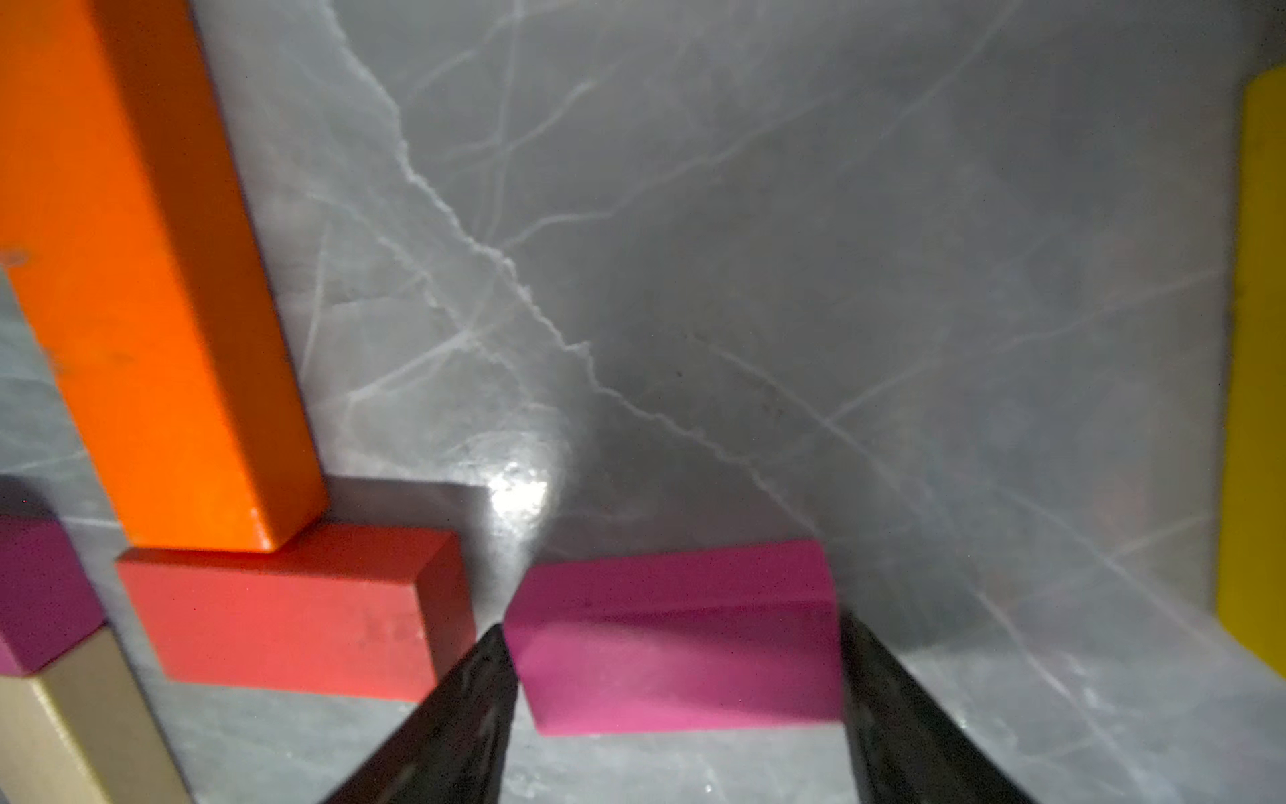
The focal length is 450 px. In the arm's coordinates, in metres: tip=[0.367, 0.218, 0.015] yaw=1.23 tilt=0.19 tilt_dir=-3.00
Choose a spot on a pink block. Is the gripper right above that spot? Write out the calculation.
Pink block: at (668, 654)
Going straight down, the gripper lands at: (659, 651)
Error right in the picture: about 0.003 m
Error up in the picture: about 0.010 m
Picture right, in the arm's axes = (cos(yaw), sin(yaw)) = (cos(1.23), sin(1.23)) = (0.334, 0.942)
Picture up, in the arm's axes = (-sin(yaw), cos(yaw)) = (-0.942, 0.334)
Move = error right * picture right + error up * picture up = 0.003 * (0.334, 0.942) + 0.010 * (-0.942, 0.334) = (-0.008, 0.006) m
New position = tip + move = (0.367, 0.218) + (-0.008, 0.006) = (0.359, 0.224) m
Distance to move = sqrt((-0.008)^2 + 0.006^2) = 0.010 m
Lined up (within 0.02 m)? 0.010 < 0.02, so yes
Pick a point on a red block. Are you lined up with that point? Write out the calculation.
Red block: at (293, 619)
Going straight down, the gripper lands at: (659, 651)
Error right in the picture: about -0.070 m
Error up in the picture: about 0.012 m
Picture right, in the arm's axes = (cos(yaw), sin(yaw)) = (cos(1.23), sin(1.23)) = (0.334, 0.942)
Picture up, in the arm's axes = (-sin(yaw), cos(yaw)) = (-0.942, 0.334)
Move = error right * picture right + error up * picture up = -0.070 * (0.334, 0.942) + 0.012 * (-0.942, 0.334) = (-0.035, -0.062) m
New position = tip + move = (0.367, 0.218) + (-0.035, -0.062) = (0.332, 0.156) m
Distance to move = sqrt((-0.035)^2 + (-0.062)^2) = 0.071 m
Lined up (within 0.02 m)? 0.071 >= 0.02, so no
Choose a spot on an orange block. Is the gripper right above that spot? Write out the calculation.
Orange block: at (154, 278)
Going straight down, the gripper lands at: (659, 651)
Error right in the picture: about -0.074 m
Error up in the picture: about 0.072 m
Picture right, in the arm's axes = (cos(yaw), sin(yaw)) = (cos(1.23), sin(1.23)) = (0.334, 0.942)
Picture up, in the arm's axes = (-sin(yaw), cos(yaw)) = (-0.942, 0.334)
Move = error right * picture right + error up * picture up = -0.074 * (0.334, 0.942) + 0.072 * (-0.942, 0.334) = (-0.093, -0.046) m
New position = tip + move = (0.367, 0.218) + (-0.093, -0.046) = (0.274, 0.172) m
Distance to move = sqrt((-0.093)^2 + (-0.046)^2) = 0.104 m
Lined up (within 0.02 m)? 0.104 >= 0.02, so no
